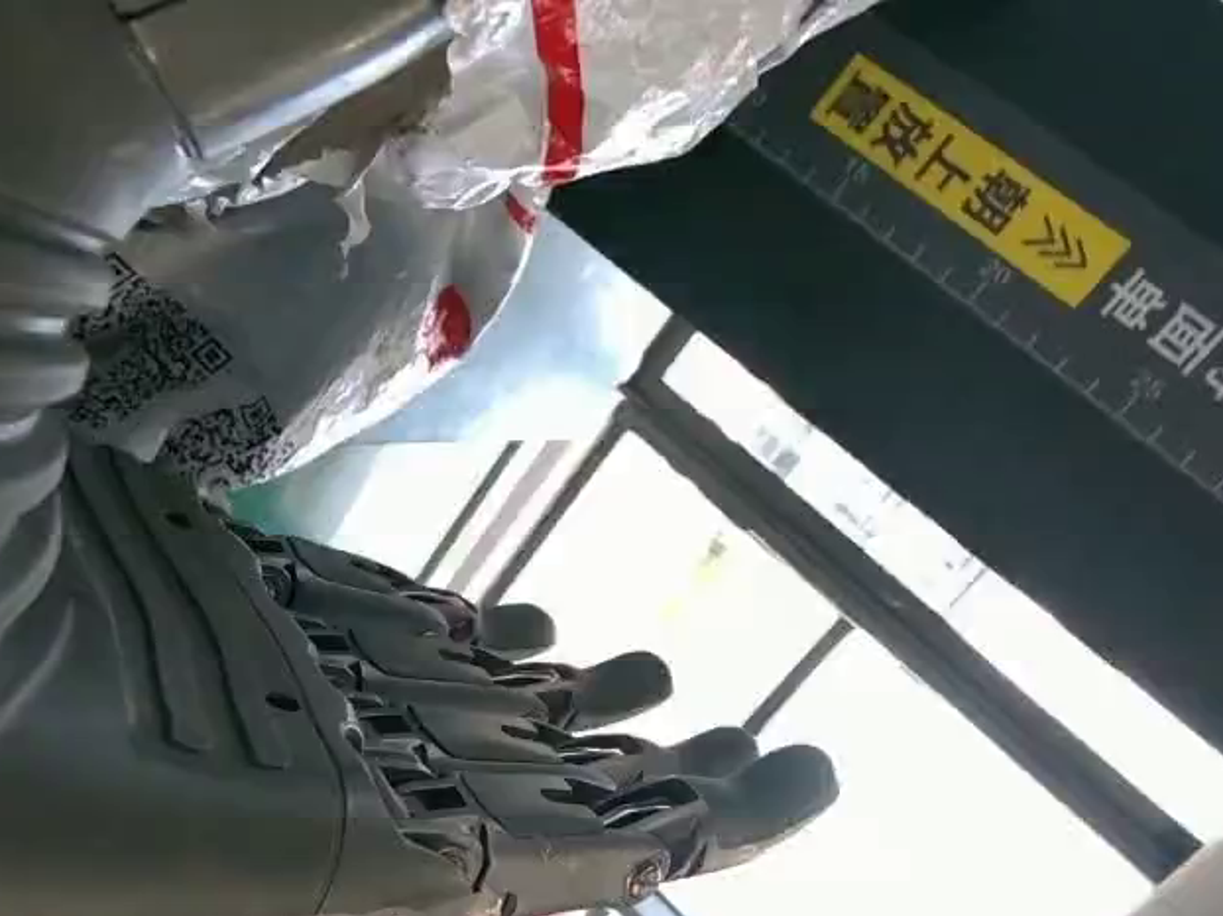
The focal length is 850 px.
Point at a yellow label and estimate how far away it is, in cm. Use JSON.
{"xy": [911, 138], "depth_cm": 20.4}
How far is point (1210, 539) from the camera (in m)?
0.189
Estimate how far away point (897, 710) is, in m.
2.660
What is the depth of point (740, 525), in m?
2.846
